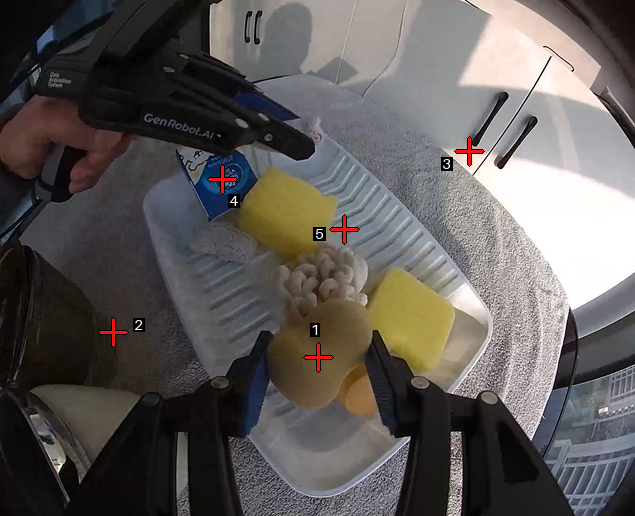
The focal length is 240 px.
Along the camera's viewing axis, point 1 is 97mm out.
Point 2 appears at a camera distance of 143mm.
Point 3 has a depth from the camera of 350mm.
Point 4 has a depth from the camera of 176mm.
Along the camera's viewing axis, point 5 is 215mm out.
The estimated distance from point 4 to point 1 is 157mm.
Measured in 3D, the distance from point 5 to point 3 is 352mm.
